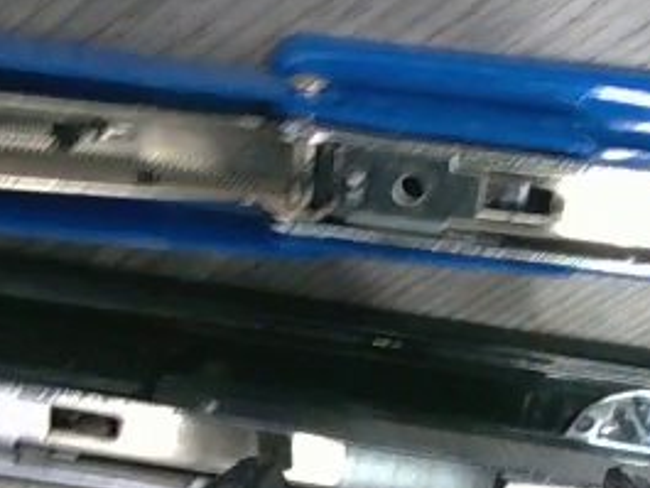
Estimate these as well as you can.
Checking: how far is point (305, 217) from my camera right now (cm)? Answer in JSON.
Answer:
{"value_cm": 14.1}
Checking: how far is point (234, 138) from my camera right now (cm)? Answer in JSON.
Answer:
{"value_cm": 14.1}
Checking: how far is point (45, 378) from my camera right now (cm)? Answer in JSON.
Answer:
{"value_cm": 15.7}
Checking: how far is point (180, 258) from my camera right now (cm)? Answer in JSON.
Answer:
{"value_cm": 17.1}
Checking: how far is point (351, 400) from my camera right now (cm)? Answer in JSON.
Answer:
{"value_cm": 16.9}
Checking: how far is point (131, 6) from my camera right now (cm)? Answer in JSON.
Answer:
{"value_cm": 15.8}
